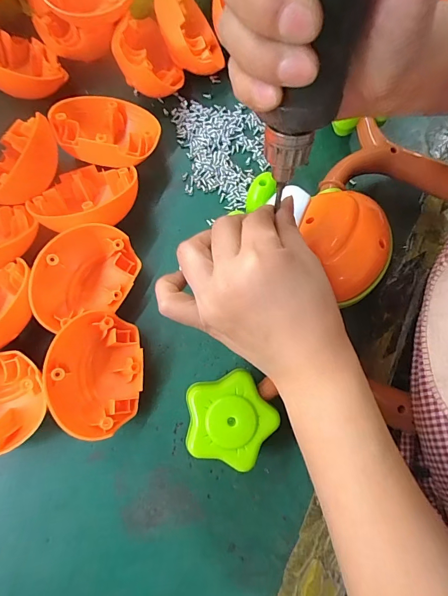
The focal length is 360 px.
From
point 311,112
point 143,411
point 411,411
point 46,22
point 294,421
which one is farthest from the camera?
point 46,22

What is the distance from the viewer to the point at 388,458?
18.3 cm

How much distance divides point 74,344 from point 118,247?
0.086 metres

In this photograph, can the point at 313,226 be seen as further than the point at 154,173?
No

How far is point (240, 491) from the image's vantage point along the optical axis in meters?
0.280

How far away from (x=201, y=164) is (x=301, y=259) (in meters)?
0.191

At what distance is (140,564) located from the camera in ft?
0.871

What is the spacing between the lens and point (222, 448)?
247mm

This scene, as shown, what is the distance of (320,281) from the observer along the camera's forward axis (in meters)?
0.199

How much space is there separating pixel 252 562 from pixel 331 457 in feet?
0.474

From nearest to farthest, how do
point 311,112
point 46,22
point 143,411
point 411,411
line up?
point 311,112 → point 411,411 → point 143,411 → point 46,22

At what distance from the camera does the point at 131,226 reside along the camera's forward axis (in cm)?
32.8

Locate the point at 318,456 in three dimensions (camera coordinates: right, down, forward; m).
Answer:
(0.051, 0.086, 0.194)

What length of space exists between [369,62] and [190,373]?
23.9cm

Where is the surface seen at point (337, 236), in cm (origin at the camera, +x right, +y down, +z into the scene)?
(8.1, -4.4, 25.7)

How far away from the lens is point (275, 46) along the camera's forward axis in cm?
13.6

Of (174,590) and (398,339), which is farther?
(398,339)

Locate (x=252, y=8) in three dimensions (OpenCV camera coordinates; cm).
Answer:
(1.0, -10.4, 12.9)

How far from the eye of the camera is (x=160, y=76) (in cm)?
35.1

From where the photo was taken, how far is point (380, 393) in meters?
0.270

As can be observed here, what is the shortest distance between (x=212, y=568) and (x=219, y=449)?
9.9 centimetres

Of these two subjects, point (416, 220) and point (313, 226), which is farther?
point (416, 220)

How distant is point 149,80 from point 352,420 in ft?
1.045
